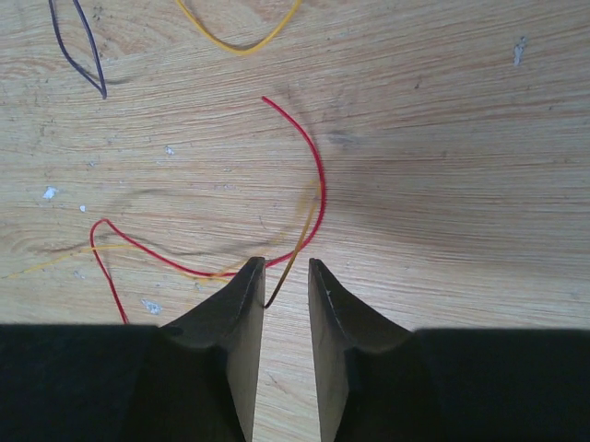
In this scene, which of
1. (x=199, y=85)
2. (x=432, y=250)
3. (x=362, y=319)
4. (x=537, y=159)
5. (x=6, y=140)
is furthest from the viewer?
(x=6, y=140)

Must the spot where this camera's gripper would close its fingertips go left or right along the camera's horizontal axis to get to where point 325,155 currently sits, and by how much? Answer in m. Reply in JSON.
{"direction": "right", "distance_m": 0.019}

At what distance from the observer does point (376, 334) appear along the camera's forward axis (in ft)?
0.239

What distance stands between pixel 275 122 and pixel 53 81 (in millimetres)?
168

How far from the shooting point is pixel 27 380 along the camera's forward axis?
1.20 inches

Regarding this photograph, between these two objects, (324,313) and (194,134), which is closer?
(324,313)

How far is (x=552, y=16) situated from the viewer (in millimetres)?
125

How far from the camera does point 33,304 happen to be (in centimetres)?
30.4

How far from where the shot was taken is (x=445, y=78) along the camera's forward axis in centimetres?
14.3

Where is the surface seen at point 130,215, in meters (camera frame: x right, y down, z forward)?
(-0.108, -0.005, 0.233)

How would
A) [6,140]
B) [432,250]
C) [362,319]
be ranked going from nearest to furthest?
[362,319]
[432,250]
[6,140]

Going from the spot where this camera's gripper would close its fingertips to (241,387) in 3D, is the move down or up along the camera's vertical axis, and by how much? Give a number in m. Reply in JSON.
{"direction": "down", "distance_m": 0.025}

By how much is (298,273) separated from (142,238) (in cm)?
11.0

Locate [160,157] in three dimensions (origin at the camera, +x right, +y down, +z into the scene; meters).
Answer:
(-0.080, -0.038, 0.212)

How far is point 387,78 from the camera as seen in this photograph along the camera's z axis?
0.498ft

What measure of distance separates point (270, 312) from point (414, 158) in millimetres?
112

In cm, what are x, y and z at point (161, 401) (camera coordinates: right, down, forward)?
(-1.9, 2.5, 5.0)

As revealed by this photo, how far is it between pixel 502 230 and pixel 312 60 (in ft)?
0.361

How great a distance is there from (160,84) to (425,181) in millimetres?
151

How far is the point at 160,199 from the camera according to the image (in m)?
0.219

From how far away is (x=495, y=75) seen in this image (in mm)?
136

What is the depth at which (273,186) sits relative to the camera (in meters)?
0.185

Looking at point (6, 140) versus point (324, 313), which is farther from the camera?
point (6, 140)

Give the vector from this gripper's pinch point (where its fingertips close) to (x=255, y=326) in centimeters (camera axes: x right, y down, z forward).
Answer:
(-0.8, 1.7, -2.7)

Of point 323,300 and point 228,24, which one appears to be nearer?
point 323,300

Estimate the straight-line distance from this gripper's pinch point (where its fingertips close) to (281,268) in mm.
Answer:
45

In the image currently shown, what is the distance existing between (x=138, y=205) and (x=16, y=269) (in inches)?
6.48
